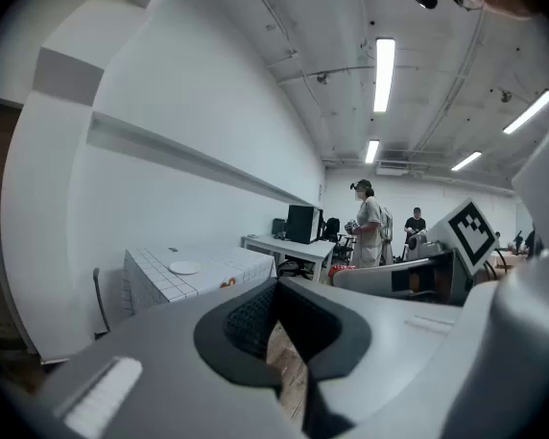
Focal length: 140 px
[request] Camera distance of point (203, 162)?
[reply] Depth: 1144 mm.
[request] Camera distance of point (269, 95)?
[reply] Depth: 1539 mm.
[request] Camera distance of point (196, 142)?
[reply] Depth: 899 mm.
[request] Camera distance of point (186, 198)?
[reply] Depth: 1067 mm.
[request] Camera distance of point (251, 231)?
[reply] Depth: 1881 mm.
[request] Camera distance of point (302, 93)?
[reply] Depth: 1954 mm.
